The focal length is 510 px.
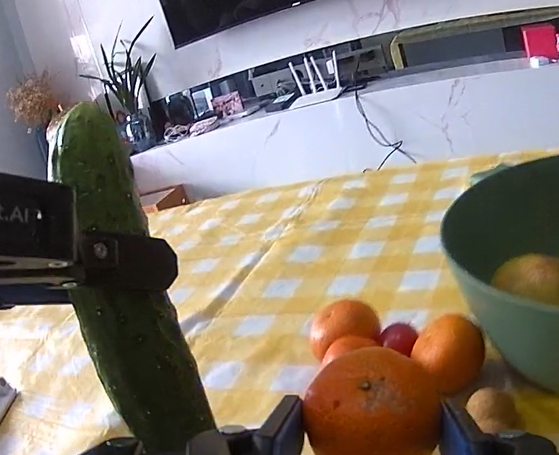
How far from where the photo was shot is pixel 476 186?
1.006ft

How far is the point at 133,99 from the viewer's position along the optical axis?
233.9 cm

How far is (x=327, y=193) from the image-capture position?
62.2cm

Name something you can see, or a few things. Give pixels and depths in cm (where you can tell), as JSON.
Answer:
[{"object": "small brown round fruit", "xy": [492, 407], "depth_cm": 21.7}, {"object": "small red fruit", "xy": [400, 336]}, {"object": "large orange", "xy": [371, 409], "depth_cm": 10.9}]

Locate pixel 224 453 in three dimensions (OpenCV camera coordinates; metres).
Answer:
(-0.011, 0.040, 0.085)

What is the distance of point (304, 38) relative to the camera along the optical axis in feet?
6.575

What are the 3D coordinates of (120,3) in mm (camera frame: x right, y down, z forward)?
(-805, -1088, 2237)

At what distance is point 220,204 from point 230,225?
4.35 inches

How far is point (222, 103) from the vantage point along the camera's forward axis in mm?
2298

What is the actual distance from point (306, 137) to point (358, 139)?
0.200 m

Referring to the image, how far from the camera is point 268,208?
2.115ft

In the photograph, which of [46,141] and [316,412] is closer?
[316,412]

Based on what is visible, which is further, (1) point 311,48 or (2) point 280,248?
(1) point 311,48

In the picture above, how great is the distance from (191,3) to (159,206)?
86.8 cm

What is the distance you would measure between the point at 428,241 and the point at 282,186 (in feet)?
1.000

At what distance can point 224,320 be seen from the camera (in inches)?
16.70

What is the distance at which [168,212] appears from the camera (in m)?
0.800
